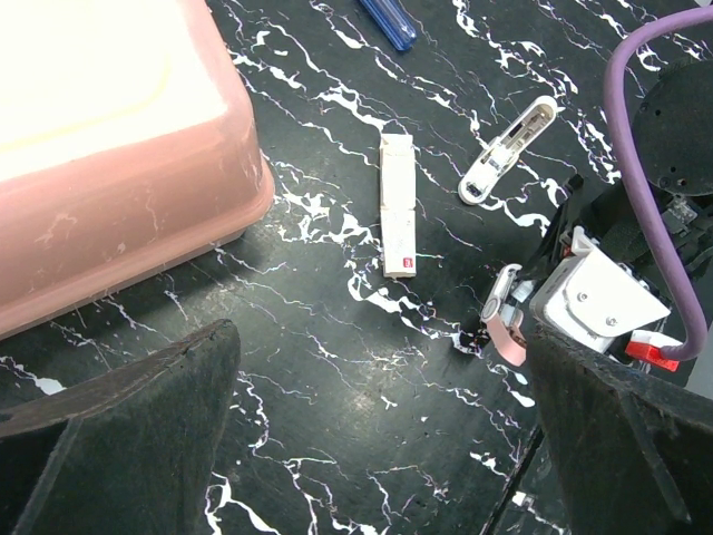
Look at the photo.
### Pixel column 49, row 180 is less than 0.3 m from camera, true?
Yes.

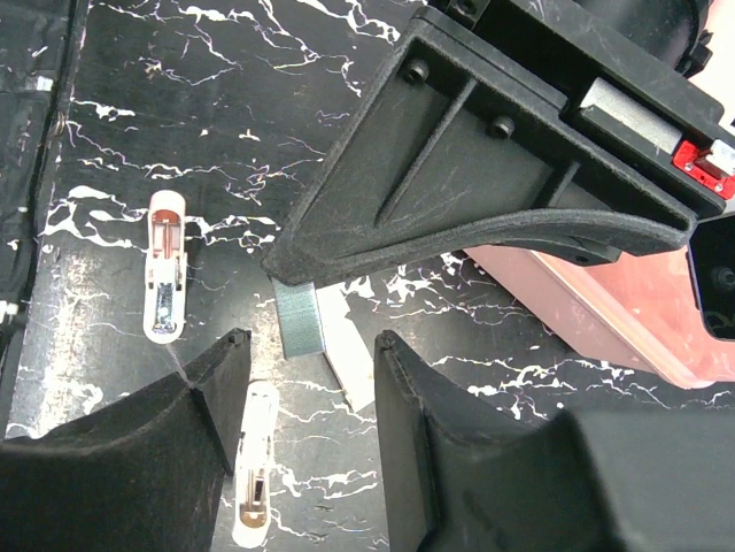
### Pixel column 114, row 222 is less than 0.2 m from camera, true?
No.

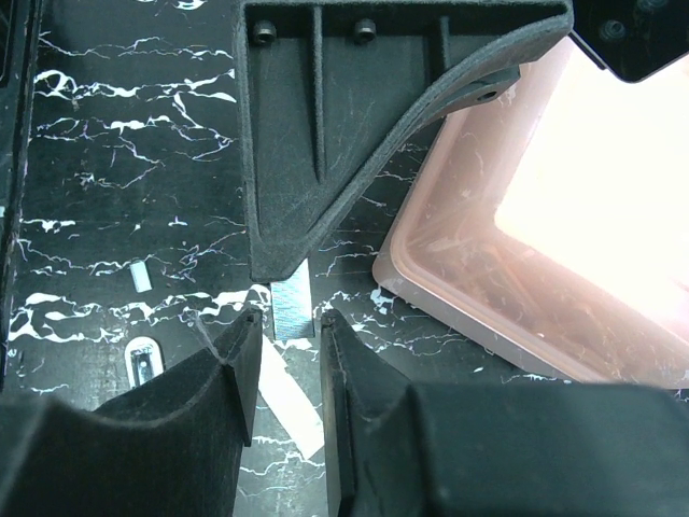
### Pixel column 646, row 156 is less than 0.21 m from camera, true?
No.

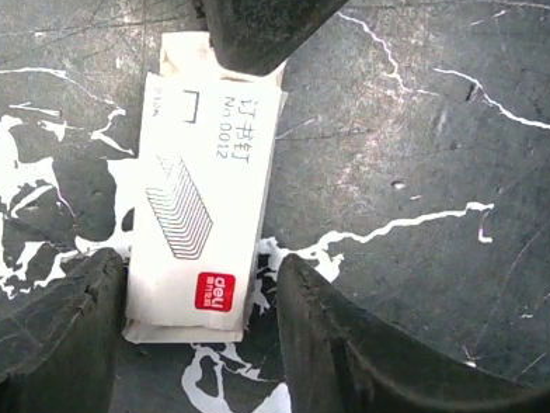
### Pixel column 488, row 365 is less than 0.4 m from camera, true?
Yes.

